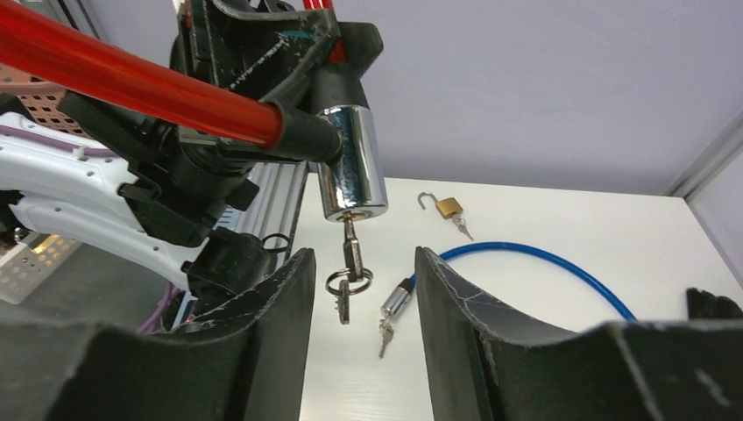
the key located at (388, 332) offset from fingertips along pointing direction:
11.3 centimeters
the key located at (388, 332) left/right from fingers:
2.7 centimeters to the right
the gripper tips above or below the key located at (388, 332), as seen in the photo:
above
